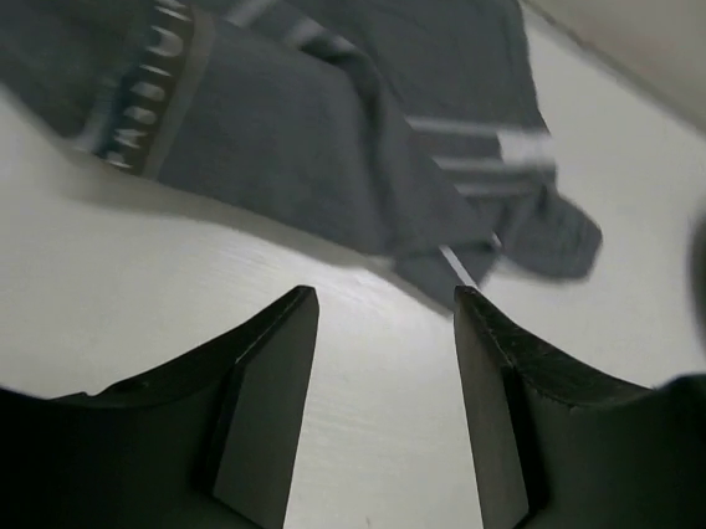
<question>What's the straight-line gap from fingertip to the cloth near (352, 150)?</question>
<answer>20.5 cm</answer>
